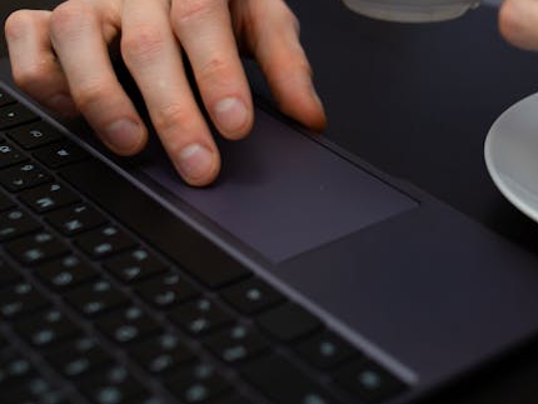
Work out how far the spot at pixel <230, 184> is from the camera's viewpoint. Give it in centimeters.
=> approximately 55.3 cm
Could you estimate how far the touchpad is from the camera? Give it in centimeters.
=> approximately 54.9 cm
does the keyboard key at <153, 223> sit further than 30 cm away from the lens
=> yes
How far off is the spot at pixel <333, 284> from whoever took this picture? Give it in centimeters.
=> approximately 49.9 cm
